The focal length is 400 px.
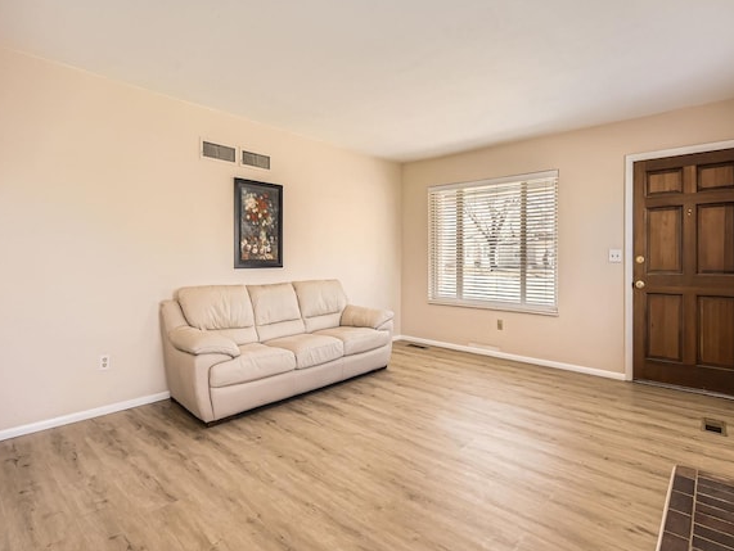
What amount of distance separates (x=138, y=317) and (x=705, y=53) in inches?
180

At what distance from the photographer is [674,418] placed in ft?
9.82

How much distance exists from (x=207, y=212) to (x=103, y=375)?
5.20 ft

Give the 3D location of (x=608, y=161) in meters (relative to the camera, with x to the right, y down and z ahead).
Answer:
(2.44, -1.16, 3.92)

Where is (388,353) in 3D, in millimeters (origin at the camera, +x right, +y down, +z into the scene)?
(235, 833, 4260)

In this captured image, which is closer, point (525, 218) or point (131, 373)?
point (131, 373)

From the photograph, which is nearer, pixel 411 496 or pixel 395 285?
pixel 411 496

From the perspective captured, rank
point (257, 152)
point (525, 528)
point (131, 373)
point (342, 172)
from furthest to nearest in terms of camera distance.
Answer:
1. point (342, 172)
2. point (257, 152)
3. point (131, 373)
4. point (525, 528)

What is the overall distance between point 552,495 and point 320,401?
6.37 feet

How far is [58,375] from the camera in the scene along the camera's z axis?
116 inches

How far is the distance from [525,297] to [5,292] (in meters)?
4.65

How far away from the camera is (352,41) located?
2.47m

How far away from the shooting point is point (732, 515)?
6.07 ft

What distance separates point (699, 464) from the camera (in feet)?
7.64

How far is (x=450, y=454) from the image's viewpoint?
8.20 ft

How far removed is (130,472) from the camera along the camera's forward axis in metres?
2.32

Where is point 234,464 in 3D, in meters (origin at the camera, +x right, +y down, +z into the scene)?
(-0.78, 1.12, 2.40)

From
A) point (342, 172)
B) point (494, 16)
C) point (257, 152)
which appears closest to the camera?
point (494, 16)

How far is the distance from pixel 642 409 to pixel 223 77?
13.8 ft

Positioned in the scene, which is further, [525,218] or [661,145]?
[525,218]

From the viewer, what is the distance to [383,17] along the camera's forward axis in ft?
7.24

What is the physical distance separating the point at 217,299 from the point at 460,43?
279cm

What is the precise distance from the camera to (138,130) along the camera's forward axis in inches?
128
